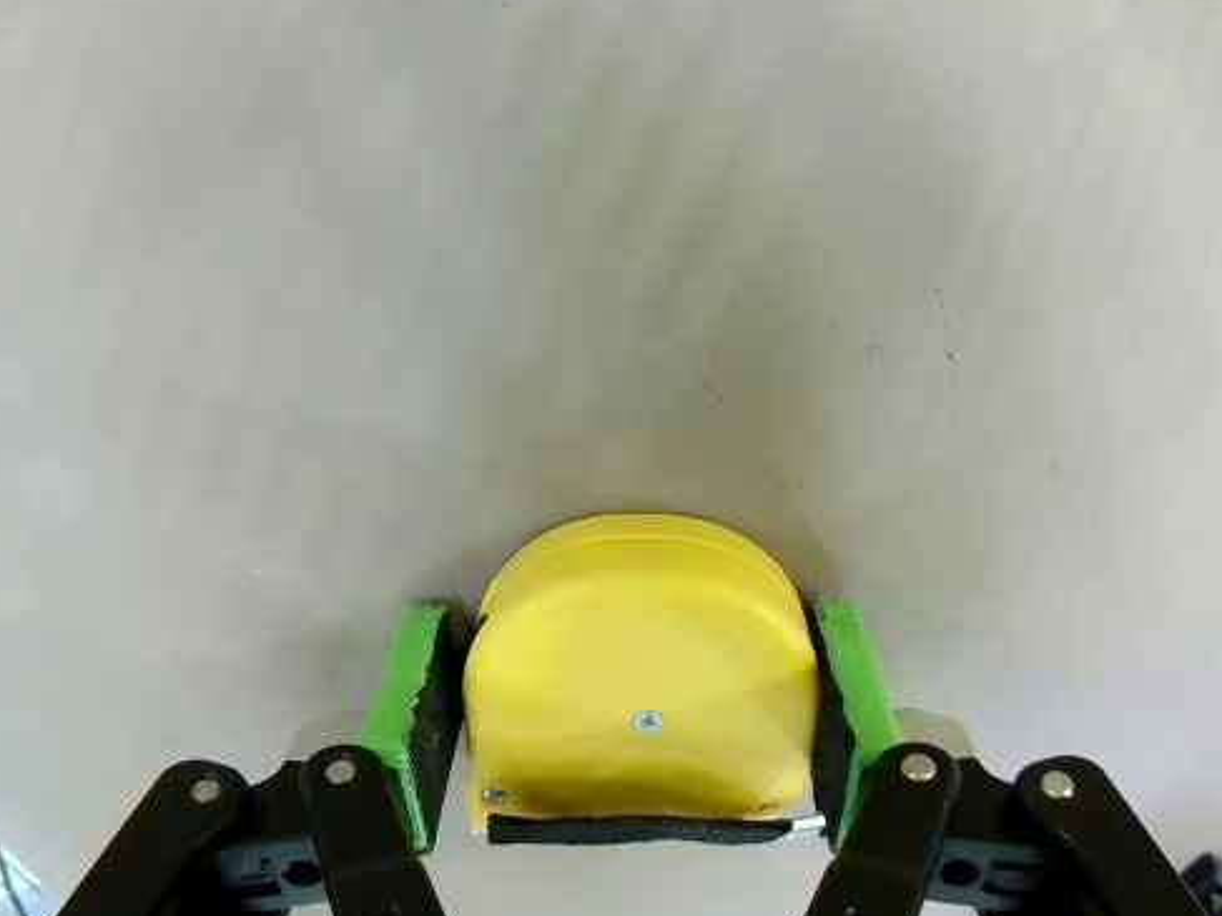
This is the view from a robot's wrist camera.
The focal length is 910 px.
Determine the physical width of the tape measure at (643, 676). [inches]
about 1.9 inches
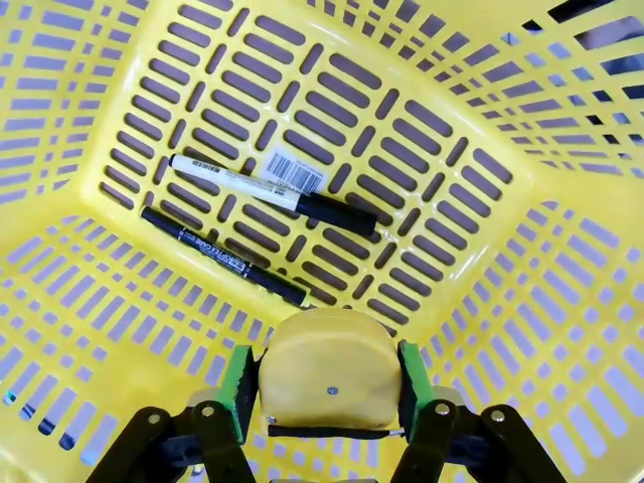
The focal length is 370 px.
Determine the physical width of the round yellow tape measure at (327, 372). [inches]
about 1.9 inches
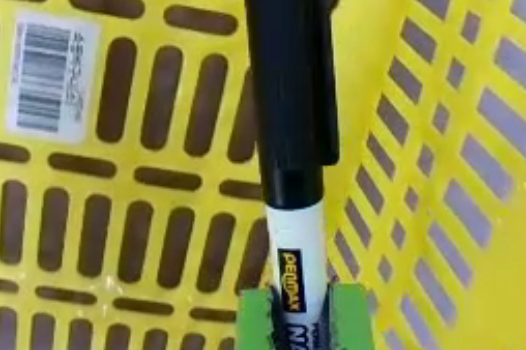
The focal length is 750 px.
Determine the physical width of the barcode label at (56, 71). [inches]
about 0.9 inches
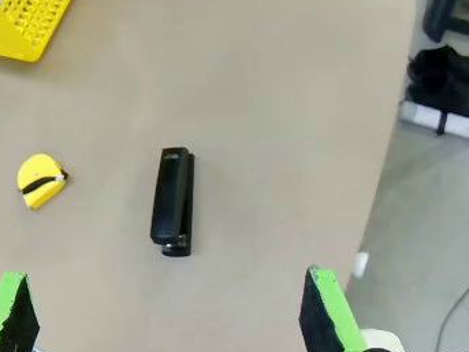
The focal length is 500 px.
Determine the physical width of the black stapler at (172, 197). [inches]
about 1.6 inches
